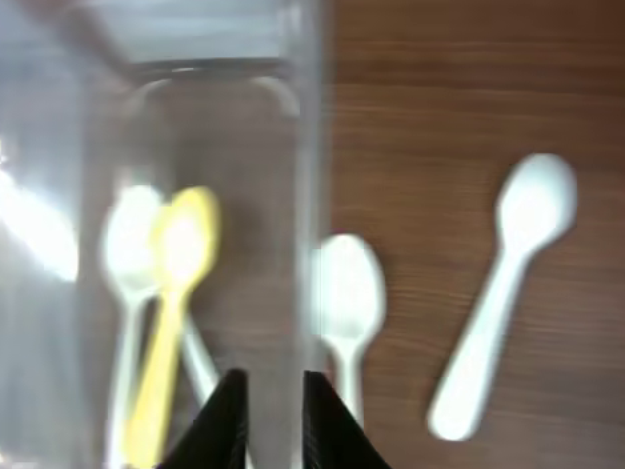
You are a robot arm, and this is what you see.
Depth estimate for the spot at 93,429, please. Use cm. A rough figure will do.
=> 24
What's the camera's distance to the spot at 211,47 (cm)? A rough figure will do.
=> 25
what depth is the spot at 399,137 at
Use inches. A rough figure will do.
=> 10
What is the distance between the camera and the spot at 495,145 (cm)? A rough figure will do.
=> 24
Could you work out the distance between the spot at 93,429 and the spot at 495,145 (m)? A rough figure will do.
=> 0.28
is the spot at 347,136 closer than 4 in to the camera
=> no
